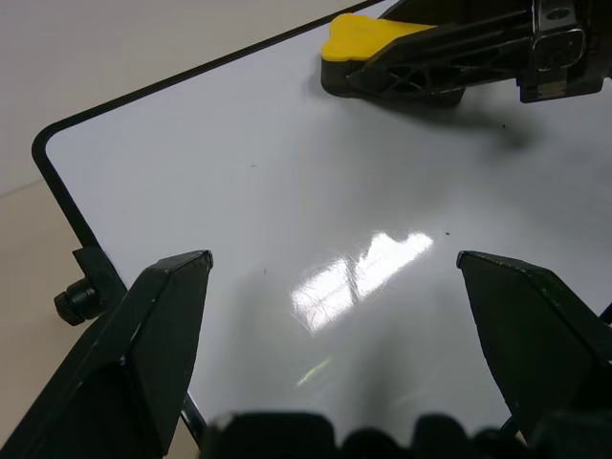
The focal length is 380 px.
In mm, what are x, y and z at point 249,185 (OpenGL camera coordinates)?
(-23, 19, -152)

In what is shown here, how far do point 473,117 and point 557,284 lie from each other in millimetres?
124

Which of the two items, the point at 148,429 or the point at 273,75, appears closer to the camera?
the point at 148,429

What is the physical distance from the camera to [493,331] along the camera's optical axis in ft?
0.288

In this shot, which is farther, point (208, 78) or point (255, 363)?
point (208, 78)

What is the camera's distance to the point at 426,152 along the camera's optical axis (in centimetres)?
16.6

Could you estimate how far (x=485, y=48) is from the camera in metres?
0.133

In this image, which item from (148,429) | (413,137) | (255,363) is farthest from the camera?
(413,137)

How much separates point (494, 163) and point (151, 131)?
150mm

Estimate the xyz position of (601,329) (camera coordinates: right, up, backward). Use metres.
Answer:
(0.051, -0.017, -0.064)

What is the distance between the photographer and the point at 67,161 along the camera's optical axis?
0.149 meters

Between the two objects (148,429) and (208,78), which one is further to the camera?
(208,78)

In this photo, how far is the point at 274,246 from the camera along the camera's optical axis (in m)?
0.140

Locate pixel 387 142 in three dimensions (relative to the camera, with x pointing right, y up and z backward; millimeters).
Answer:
(37, 40, -168)

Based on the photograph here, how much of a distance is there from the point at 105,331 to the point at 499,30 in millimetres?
150

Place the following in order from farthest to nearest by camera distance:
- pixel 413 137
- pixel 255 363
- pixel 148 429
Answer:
pixel 413 137 > pixel 255 363 > pixel 148 429

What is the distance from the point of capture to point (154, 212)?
0.141 meters

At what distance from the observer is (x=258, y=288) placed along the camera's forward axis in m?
0.133

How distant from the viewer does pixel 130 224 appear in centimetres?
13.8

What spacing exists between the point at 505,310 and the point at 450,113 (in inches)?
4.79

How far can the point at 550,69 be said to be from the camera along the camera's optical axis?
0.432 ft

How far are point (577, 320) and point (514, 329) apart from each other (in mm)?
14

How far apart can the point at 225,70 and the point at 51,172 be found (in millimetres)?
91
